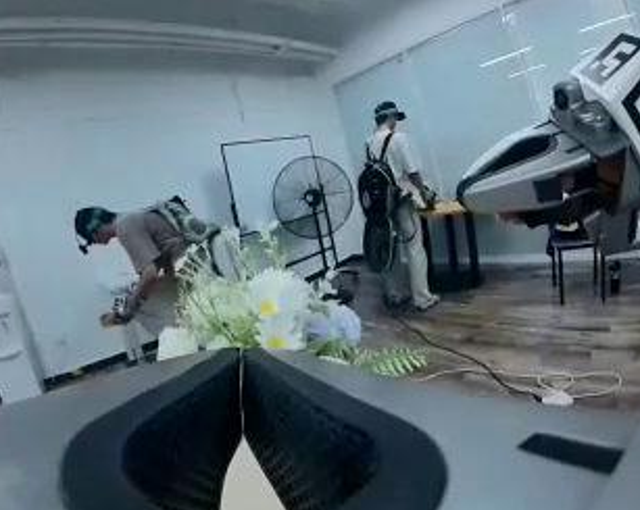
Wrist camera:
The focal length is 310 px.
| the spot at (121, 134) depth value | 214.5 cm |
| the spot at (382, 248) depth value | 250.3 cm |
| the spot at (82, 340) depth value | 205.4 cm |
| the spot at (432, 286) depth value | 293.5 cm |
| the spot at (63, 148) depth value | 181.1 cm |
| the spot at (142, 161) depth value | 230.6 cm |
